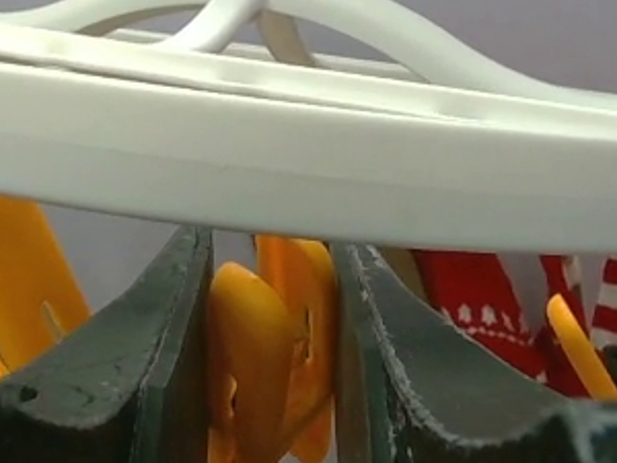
The camera sees the orange clip at <276, 385> at a depth of 11.5 centimetres.
The point at <21, 219> appears at a camera distance of 12.9 centimetres.
Between the point at <490, 153> and the point at <525, 338>, the one that lies farther from the camera is the point at <525, 338>.
